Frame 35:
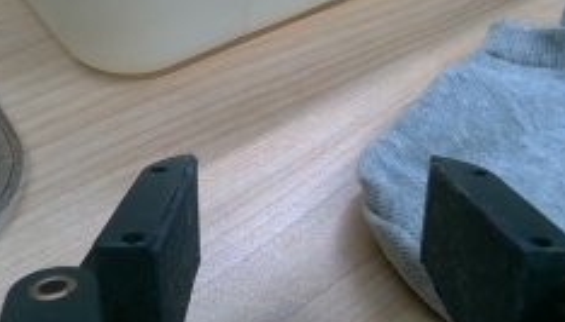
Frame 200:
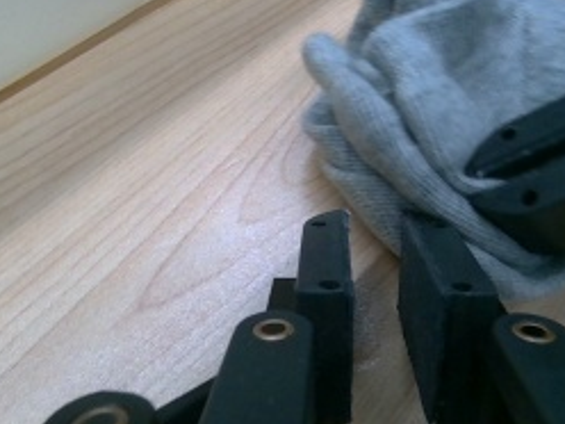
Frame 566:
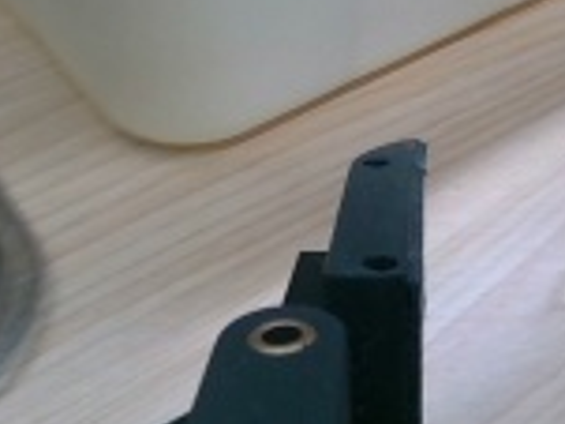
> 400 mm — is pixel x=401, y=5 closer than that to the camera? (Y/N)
Y
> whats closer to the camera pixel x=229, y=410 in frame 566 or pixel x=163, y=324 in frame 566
Pixel x=229, y=410 in frame 566, it seems.
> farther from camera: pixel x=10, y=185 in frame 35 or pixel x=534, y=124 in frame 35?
Pixel x=534, y=124 in frame 35, by depth.
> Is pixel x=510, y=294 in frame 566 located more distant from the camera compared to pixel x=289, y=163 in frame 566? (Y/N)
N
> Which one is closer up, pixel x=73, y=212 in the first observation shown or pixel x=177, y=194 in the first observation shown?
The closer one is pixel x=177, y=194 in the first observation shown.
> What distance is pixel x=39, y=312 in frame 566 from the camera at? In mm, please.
Depth: 172 mm.
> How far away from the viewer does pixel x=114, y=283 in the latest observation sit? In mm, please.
Around 176 mm.
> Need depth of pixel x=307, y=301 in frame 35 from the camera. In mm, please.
It's about 131 mm away.
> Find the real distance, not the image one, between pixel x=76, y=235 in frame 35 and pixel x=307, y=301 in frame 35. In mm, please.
Looks like 62 mm.
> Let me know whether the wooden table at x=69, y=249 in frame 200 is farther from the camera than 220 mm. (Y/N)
N
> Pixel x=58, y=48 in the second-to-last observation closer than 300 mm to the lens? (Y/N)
Y
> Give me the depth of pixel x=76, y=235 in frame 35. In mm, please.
Around 134 mm.
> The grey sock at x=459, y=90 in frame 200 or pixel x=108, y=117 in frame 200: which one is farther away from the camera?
That's pixel x=108, y=117 in frame 200.
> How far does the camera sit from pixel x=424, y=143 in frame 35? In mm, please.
It's roughly 162 mm from the lens.
